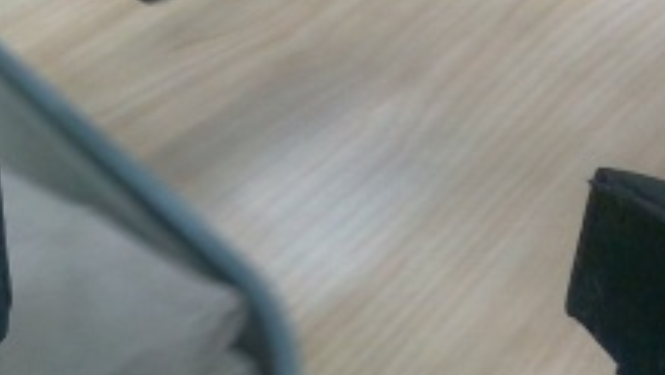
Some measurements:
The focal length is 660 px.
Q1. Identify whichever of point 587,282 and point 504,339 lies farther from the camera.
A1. Point 504,339.

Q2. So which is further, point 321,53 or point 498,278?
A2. Point 321,53.

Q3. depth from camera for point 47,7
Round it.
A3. 0.33 m.

